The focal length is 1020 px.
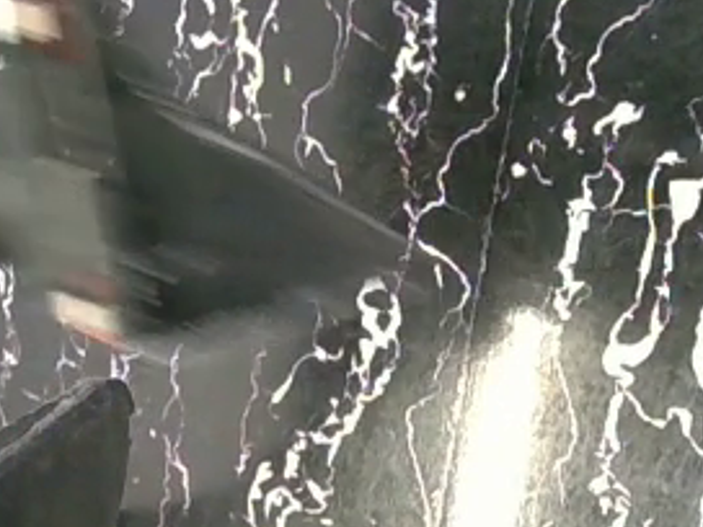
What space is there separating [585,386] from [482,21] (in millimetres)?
183

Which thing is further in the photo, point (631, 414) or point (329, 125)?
point (329, 125)

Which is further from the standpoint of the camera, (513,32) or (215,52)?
(215,52)

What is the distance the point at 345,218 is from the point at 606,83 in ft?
0.771

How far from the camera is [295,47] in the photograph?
0.546 metres

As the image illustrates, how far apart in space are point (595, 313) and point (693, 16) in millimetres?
140

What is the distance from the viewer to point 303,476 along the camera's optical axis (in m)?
0.531

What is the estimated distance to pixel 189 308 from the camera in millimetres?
265

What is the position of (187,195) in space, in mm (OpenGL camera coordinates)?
(-41, 17, -260)

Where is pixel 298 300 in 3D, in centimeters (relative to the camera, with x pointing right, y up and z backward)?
(-1.4, -1.0, -27.2)

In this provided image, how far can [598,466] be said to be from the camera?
1.490 ft

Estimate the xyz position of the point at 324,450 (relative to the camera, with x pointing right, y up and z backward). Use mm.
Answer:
(-13, -97, -526)

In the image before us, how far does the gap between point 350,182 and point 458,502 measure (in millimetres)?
170

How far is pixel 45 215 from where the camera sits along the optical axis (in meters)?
0.266

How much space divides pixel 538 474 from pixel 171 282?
263 millimetres

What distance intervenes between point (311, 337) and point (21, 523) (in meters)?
0.420

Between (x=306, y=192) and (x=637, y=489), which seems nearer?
(x=306, y=192)

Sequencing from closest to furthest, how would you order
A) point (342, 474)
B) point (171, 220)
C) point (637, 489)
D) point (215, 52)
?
1. point (171, 220)
2. point (637, 489)
3. point (342, 474)
4. point (215, 52)

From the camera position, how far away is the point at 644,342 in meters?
0.446

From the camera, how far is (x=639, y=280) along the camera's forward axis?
448mm

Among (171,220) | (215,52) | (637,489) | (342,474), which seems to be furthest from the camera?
(215,52)

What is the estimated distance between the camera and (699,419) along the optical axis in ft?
1.418

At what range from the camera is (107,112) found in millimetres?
259
